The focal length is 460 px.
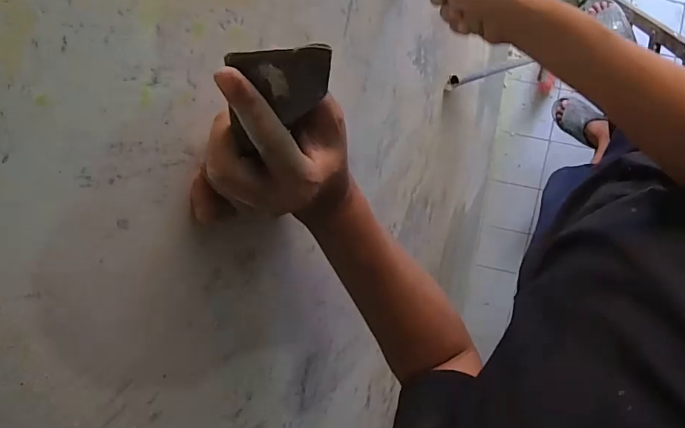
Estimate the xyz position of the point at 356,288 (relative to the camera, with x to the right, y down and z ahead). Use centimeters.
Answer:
(1.1, 6.6, 40.2)

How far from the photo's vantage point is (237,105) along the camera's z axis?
0.23 meters

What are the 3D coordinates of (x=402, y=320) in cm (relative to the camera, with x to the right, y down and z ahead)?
(5.1, 9.7, 40.7)

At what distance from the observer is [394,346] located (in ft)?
1.42

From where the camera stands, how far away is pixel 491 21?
35.5 centimetres

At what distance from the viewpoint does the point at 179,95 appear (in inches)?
9.62

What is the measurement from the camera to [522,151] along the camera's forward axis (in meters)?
1.76

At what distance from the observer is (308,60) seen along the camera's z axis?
8.93 inches

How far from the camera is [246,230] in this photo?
34.4cm

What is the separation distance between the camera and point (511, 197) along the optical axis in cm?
176.6

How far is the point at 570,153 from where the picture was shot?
157.6 cm
